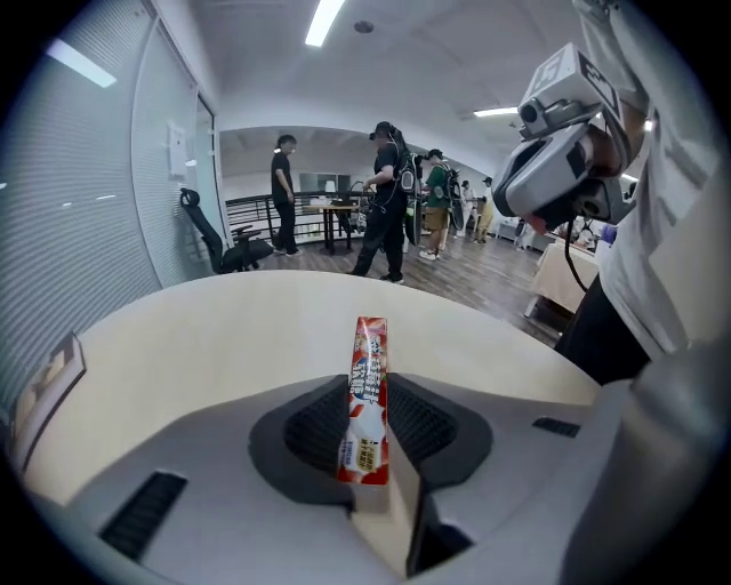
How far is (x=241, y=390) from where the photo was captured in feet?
0.381

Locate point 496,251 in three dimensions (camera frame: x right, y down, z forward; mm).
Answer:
(2892, -916, 3241)

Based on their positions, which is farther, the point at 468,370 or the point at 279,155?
the point at 279,155

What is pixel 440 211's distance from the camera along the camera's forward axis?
2.090 metres

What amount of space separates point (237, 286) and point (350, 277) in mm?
203

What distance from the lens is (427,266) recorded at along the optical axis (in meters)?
2.293

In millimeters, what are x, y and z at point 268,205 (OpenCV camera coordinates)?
(-1695, -1542, 2589)

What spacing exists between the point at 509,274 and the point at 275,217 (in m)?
4.064

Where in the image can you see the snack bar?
(369, 389)

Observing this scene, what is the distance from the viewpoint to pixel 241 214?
8.100 ft

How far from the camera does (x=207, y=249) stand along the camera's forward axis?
1.150m

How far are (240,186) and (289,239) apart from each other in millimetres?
1592

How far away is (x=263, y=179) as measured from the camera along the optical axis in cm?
261.3

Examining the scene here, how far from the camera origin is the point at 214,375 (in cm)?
12.2

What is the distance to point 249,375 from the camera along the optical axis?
0.130 meters

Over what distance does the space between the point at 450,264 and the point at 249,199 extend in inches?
136.41

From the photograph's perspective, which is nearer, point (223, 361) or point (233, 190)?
point (223, 361)
